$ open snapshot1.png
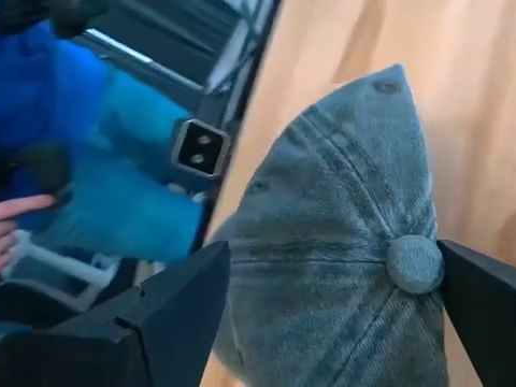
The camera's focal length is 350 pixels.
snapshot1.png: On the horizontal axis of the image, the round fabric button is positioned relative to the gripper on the right.
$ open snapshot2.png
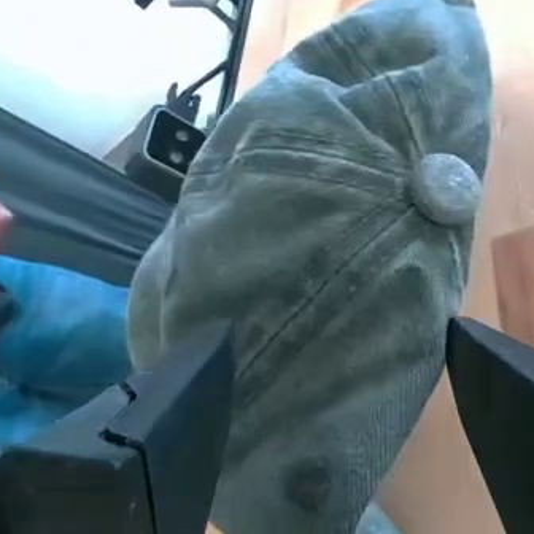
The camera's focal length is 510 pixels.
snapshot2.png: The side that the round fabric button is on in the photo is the right.
